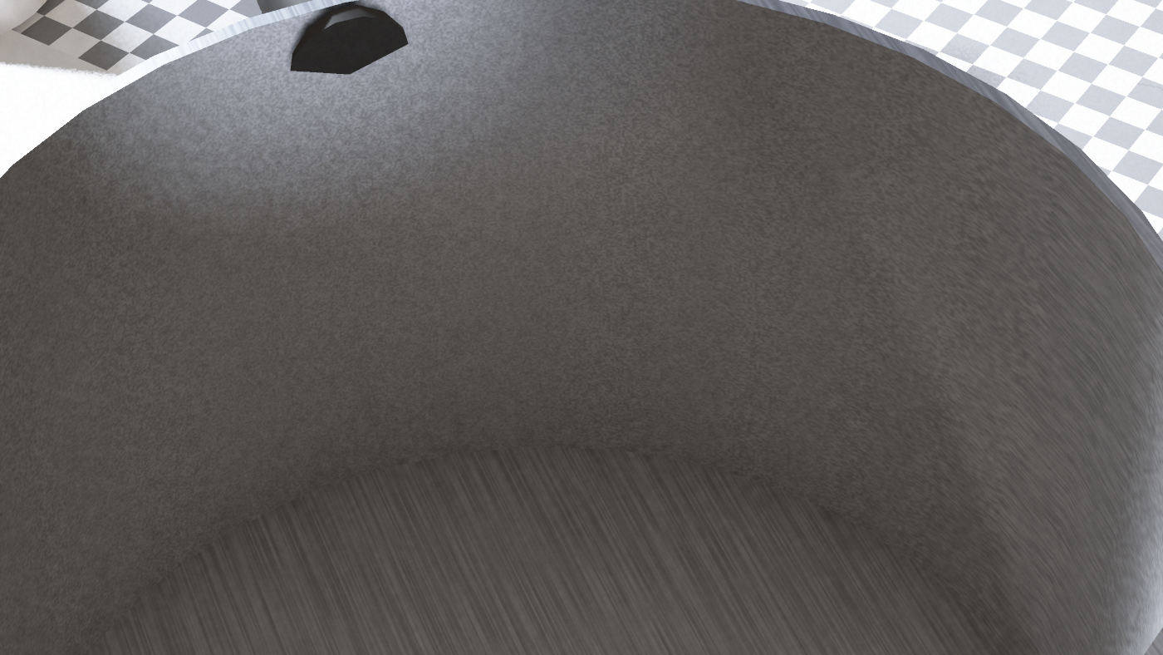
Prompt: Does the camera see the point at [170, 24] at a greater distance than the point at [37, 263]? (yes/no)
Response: Yes

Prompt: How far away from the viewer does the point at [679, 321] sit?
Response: 524 millimetres

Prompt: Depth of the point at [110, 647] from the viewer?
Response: 512 millimetres

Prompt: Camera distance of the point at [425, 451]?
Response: 547 millimetres

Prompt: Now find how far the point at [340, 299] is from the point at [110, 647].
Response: 77 millimetres

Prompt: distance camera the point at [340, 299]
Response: 514 millimetres

